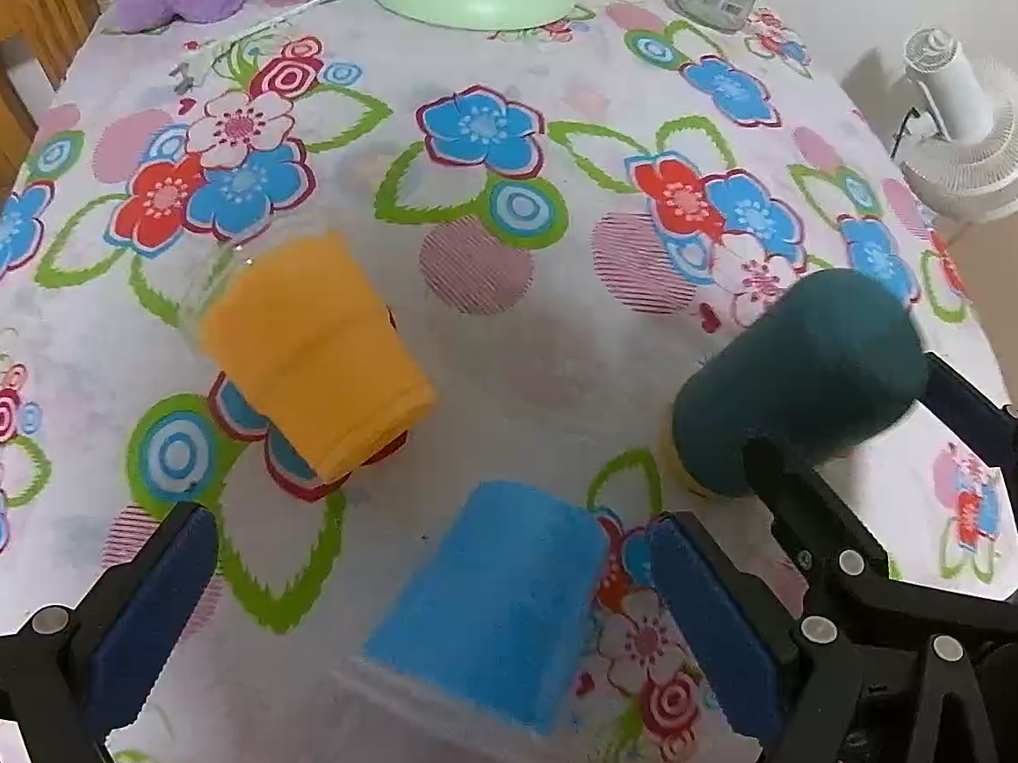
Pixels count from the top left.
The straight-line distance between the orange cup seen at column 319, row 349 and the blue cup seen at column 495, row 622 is 0.099 metres.
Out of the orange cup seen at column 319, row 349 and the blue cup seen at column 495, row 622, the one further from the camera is the orange cup.
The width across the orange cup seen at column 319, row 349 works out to 0.059 metres.
